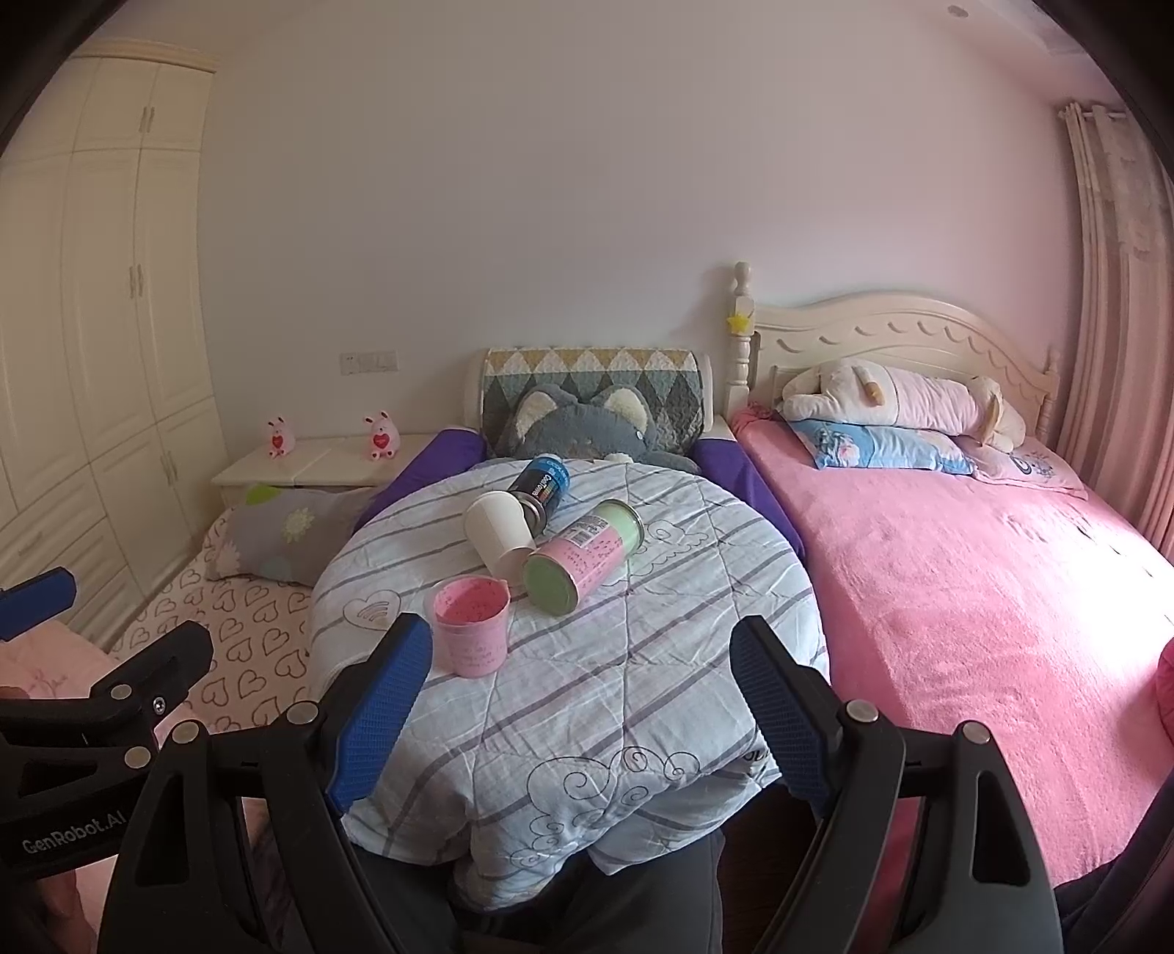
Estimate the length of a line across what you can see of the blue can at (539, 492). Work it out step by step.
True span ≈ 6.1 cm
Edges: (517, 479), (558, 504)
Apparent span = √((558 - 517)² + (504 - 479)²) = 48 px
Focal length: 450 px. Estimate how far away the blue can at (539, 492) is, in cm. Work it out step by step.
Distance from the camera = focal length × true span / apparent span = 450 × 6.1 / 48 = 57.2 cm
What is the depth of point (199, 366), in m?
1.49
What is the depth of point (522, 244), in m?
1.31
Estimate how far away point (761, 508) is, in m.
0.90
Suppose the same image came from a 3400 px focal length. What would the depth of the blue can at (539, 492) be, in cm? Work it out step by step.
Distance from the camera = focal length × true span / apparent span = 3400 × 6.1 / 48 = 432.1 cm
